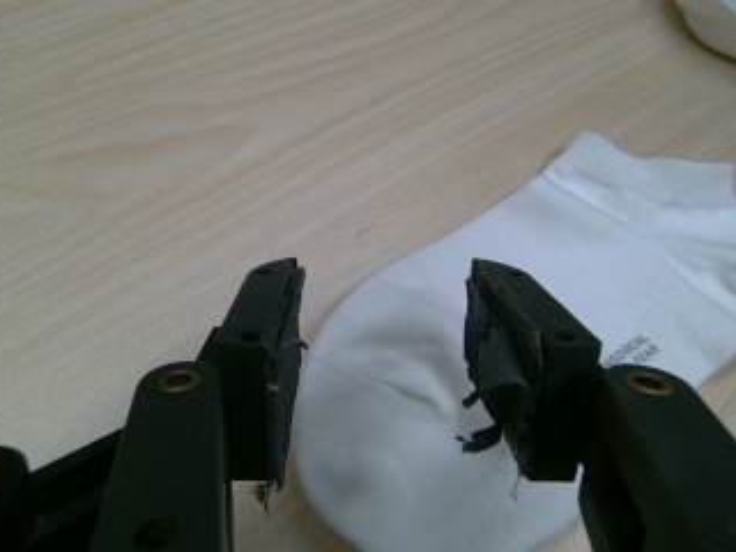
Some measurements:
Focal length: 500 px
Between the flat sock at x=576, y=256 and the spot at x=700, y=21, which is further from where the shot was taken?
The spot at x=700, y=21
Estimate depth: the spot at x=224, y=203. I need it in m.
0.161 meters
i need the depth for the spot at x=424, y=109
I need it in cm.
19.9 centimeters
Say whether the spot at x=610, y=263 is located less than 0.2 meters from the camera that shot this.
Yes
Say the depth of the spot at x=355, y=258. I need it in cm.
15.7 centimeters
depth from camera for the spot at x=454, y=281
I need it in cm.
15.7 centimeters
